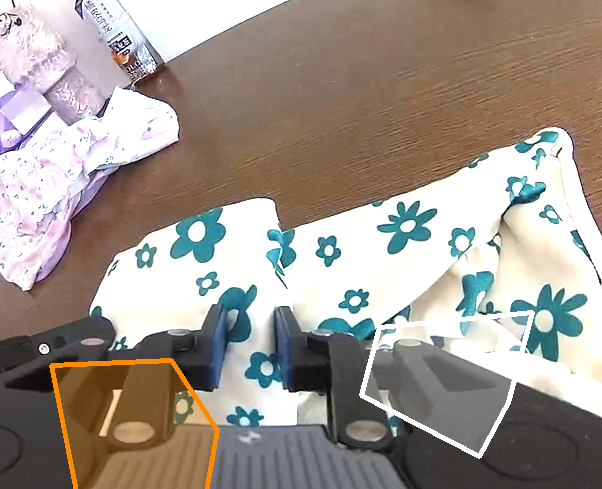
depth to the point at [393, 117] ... 10.2 in.
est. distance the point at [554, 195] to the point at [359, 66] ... 8.3 in.
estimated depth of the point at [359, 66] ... 12.4 in.
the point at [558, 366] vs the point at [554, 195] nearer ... The point at [558, 366].
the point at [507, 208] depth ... 6.4 in.
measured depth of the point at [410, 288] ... 6.3 in.
